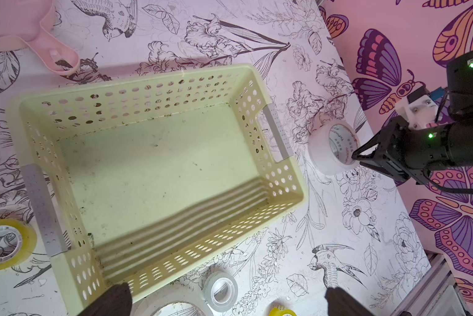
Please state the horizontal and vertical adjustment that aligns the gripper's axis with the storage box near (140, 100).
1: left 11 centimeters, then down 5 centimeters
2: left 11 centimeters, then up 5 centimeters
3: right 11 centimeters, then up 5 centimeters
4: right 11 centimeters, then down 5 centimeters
2: left 11 centimeters, then up 5 centimeters
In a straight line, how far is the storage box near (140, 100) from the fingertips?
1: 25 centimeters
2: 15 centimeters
1: 25 centimeters
